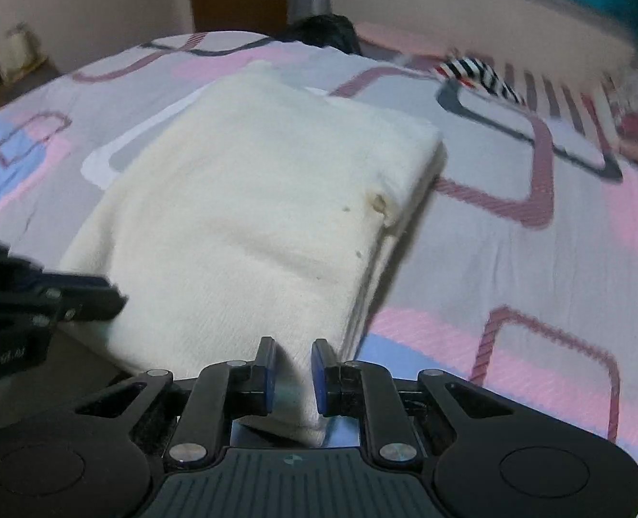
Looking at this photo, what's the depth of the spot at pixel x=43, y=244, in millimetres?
198 mm
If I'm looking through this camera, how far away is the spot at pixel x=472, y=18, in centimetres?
138.2 cm
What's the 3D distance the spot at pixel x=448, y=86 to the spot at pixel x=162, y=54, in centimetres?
43.4 cm
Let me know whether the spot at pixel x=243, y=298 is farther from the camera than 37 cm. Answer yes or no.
no
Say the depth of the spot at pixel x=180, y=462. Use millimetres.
51 mm
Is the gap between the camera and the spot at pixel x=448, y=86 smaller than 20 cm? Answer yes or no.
no
